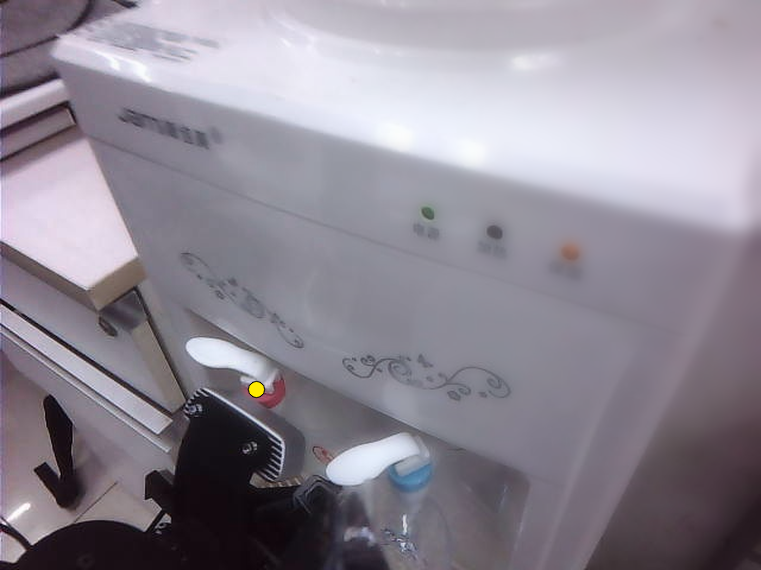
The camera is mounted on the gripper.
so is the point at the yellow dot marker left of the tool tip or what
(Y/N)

Y.

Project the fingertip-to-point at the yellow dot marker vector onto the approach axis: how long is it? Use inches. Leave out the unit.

7.2

